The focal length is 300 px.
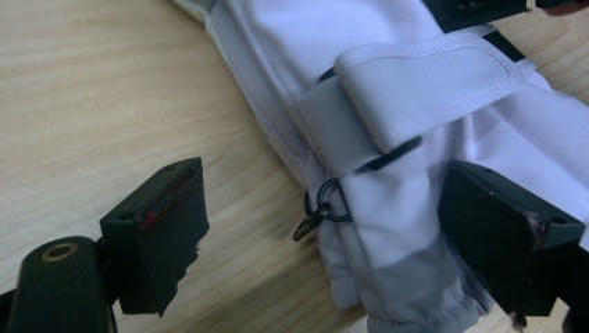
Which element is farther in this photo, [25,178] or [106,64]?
[106,64]

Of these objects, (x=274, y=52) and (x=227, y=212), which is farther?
(x=227, y=212)

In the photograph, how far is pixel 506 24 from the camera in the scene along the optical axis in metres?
0.22

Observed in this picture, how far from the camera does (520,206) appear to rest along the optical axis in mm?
67

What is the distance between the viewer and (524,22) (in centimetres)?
22.4

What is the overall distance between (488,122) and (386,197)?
4.8cm

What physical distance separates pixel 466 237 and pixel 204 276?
0.09m

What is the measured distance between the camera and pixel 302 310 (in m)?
0.11

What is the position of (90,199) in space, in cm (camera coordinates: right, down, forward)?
(-7.5, 1.2, 11.0)

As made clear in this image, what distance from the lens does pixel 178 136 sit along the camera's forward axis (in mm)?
128

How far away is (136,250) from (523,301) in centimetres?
8.5

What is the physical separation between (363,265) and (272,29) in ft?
0.25

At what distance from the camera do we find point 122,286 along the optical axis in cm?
6.5

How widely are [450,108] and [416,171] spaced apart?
20 millimetres

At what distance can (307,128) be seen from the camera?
0.09 meters

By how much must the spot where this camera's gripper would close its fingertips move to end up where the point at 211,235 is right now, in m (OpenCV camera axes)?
(-0.041, 0.020, 0.001)

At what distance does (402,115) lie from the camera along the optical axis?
0.07 m

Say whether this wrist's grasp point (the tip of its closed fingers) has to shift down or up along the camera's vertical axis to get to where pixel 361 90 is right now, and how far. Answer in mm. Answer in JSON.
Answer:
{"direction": "up", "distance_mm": 25}

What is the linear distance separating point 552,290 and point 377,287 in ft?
0.13

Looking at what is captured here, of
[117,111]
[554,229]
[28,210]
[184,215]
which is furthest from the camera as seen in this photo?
[117,111]

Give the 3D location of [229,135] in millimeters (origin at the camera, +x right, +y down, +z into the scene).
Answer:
(-28, -14, 134)

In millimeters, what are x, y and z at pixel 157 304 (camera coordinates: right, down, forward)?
(-31, 31, 67)

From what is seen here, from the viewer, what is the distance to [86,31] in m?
0.14

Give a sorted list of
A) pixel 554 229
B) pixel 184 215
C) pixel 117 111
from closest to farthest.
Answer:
pixel 554 229, pixel 184 215, pixel 117 111

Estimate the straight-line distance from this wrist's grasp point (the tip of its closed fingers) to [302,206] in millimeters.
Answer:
18

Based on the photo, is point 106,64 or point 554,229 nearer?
point 554,229

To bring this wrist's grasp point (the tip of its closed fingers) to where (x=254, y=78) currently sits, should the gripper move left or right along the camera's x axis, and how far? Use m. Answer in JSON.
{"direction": "left", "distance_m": 0.024}
